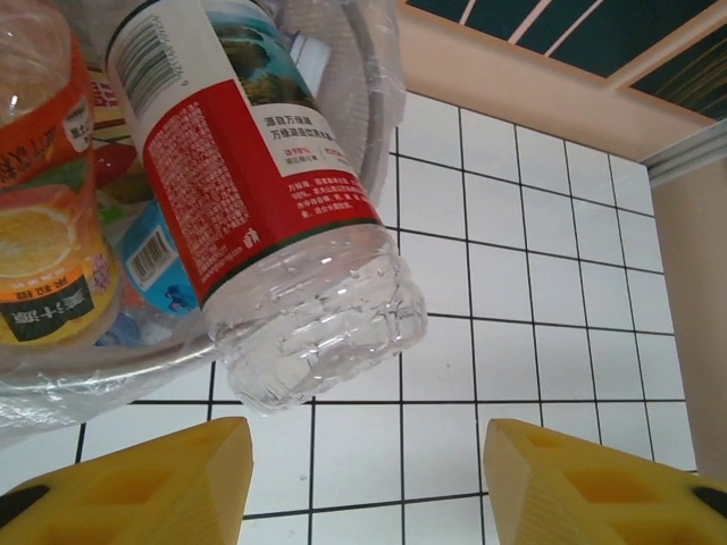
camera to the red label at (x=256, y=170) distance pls 121 mm.
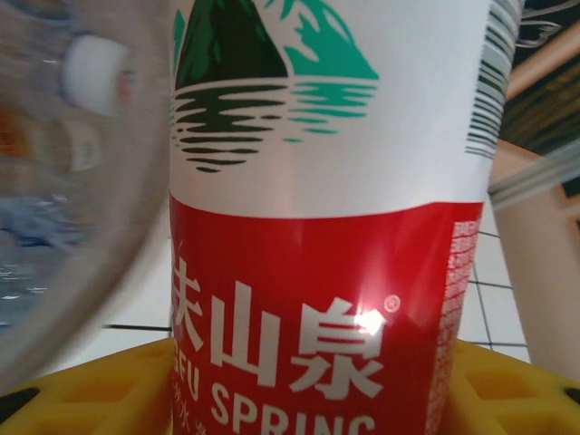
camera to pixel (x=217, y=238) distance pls 56 mm.
